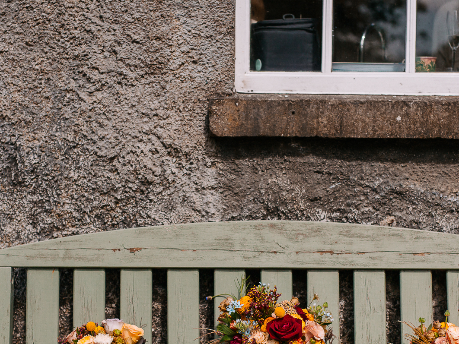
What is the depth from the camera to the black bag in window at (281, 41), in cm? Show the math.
Edge pixels: (251, 44), (319, 44)
Physical size across the line of sight ≈ 29.0 cm
Size in pixels = 319 − 251 = 68 px
Focal length ≈ 560 px
Distance from the camera = focal length × physical size / size in pixels = 560 × 29.0 / 68 = 238.8 cm
